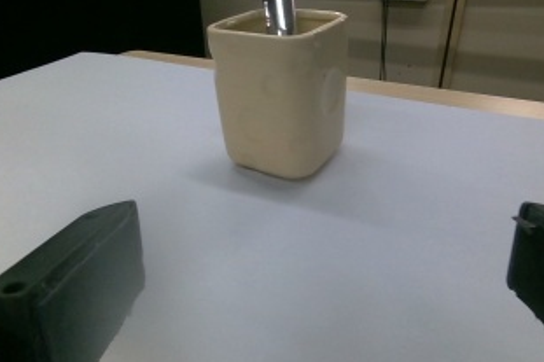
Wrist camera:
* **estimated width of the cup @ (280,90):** 9.5 cm
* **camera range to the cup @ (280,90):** 24.5 cm
